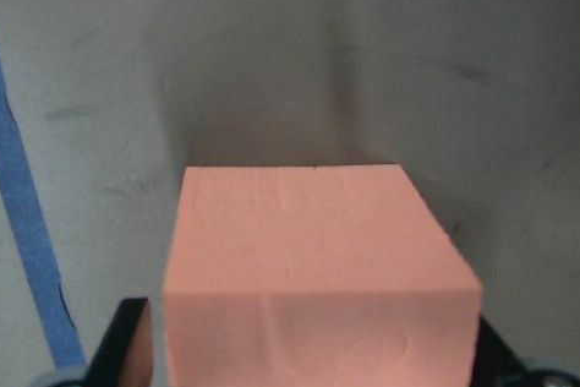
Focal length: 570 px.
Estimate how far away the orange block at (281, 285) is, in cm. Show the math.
Real size ~ 6.1 cm
Edge pixels: (164, 285), (480, 285)
Size in pixels = 480 - 164 = 316 px
Distance = focal length * real size / size in pixels = 570 * 6.1 / 316 = 11.0 cm
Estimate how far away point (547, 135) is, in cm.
16.2
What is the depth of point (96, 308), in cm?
17.5
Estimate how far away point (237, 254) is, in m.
0.118
